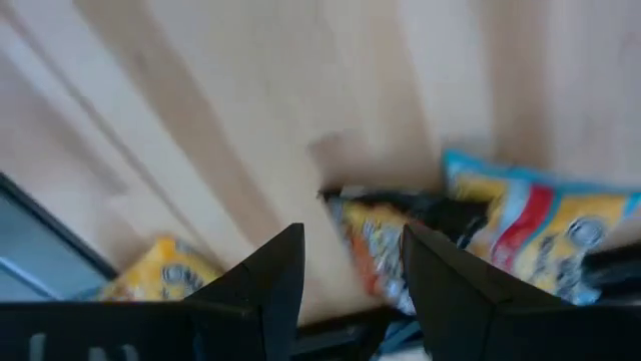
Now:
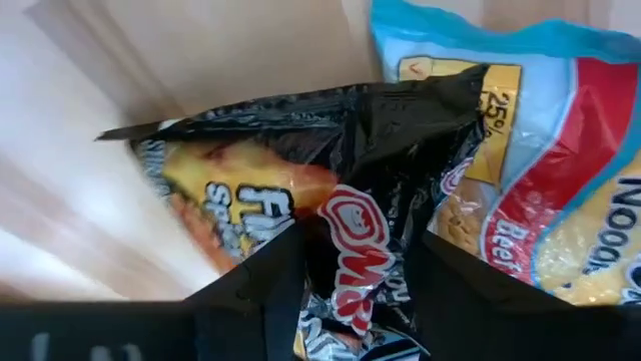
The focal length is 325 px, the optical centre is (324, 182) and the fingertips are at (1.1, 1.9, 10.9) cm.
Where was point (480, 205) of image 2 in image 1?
[487, 241]
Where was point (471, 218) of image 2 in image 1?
[484, 246]
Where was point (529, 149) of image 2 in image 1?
[508, 219]
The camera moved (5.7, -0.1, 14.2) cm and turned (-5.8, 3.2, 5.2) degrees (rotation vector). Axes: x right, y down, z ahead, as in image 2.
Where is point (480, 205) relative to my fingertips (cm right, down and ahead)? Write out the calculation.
Match in image 1: (487, 241)
Lens distortion: small, but the shift is too small to rely on once the turn is undone
Depth: about 10.6 cm
Right of the camera = (x - centre x) * depth / focal length = (480 - 324) * 10.6 / 325 = 5.1 cm
Down from the camera = (y - centre y) * depth / focal length = (205 - 182) * 10.6 / 325 = 0.8 cm
From the fingertips = (right, down, depth) - fingertips = (5.1, 0.8, 10.6) - (1.1, 1.9, 10.9) = (4.0, -1.1, -0.3) cm
Would closing now pinch that exact spot? maybe
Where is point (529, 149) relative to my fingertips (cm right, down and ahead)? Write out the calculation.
Match in image 1: (508, 219)
Lens distortion: small
With the camera's turn undone = (508, 219) rotated by (5.8, -3.2, -5.2) degrees = (485, 170)
Shift in x = 485 - 529 = -44 px
Pixels from centre = 485 - 324 = 161 px
Depth = (focal length * move right - pixels from centre * move ahead) / shift = (325 * 5.7 - 161 * 14.2) / (-44) = (1852.5 - 2286.2) / (-44) = -433.7 / (-44) = 9.9 cm
Right of the camera = (x - centre x) * depth / focal length = (529 - 324) * 9.9 / 325 = 6.2 cm
Down from the camera = (y - centre y) * depth / focal length = (149 - 182) * 9.9 / 325 = -1.0 cm
From the fingertips = (right, down, depth) - fingertips = (6.2, -1.0, 9.9) - (1.1, 1.9, 10.9) = (5.1, -2.9, -1.0) cm
Would closing now pinch that exact spot? no
